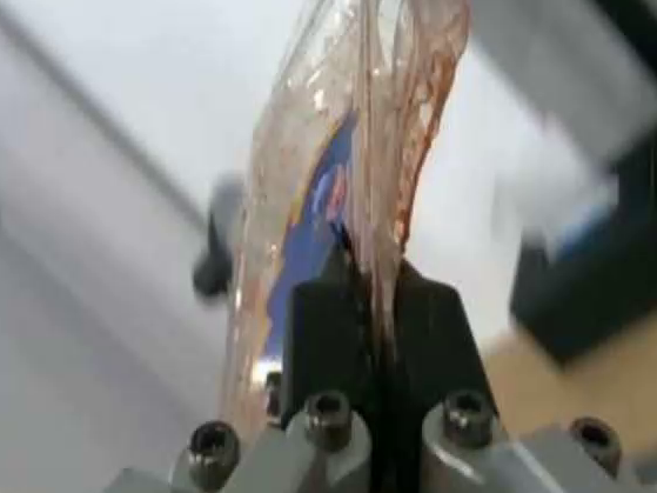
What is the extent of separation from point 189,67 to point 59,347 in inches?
21.55

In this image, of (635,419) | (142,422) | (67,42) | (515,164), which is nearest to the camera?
(635,419)

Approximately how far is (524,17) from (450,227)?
0.236m

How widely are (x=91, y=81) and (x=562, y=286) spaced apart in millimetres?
772

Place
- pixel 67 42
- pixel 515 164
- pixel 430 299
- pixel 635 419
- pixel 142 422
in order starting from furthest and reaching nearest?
pixel 142 422 > pixel 67 42 > pixel 515 164 > pixel 635 419 > pixel 430 299

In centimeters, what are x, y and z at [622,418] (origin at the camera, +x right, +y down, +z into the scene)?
(31.5, 13.8, 61.3)

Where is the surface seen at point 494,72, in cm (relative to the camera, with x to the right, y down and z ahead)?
(20.2, -15.9, 70.5)

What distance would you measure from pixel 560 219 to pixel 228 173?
522mm

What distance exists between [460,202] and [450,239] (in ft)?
0.171

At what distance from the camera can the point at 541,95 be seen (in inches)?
29.46

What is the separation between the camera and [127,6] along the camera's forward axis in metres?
0.857

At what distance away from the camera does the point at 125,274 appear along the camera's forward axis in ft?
3.688

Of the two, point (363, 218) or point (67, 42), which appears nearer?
point (363, 218)

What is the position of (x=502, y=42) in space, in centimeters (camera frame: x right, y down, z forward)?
(22.1, -19.3, 73.3)

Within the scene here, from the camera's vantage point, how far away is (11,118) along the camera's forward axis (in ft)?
3.433

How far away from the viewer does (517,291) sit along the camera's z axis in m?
0.743

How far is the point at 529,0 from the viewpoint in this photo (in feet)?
2.659

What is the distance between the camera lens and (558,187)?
64.4cm

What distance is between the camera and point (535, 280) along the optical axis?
0.716 m

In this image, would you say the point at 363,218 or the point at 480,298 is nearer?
the point at 363,218

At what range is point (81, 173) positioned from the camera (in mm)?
1053

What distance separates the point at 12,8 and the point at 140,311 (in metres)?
0.474

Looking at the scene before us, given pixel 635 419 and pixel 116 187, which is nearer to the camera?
pixel 635 419
